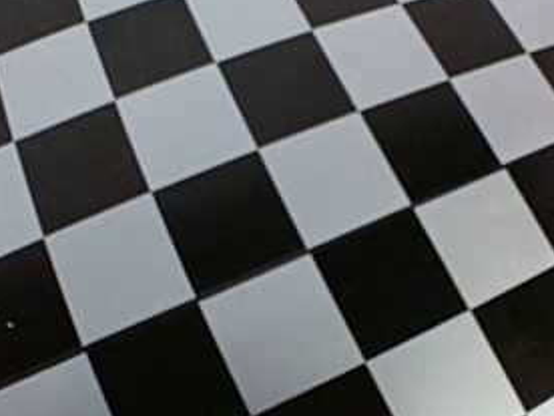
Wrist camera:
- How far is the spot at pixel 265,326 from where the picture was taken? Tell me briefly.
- I'd estimate 0.17 m.
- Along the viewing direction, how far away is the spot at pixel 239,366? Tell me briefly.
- 0.16 m from the camera.
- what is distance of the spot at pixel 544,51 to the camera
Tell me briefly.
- About 0.21 m.
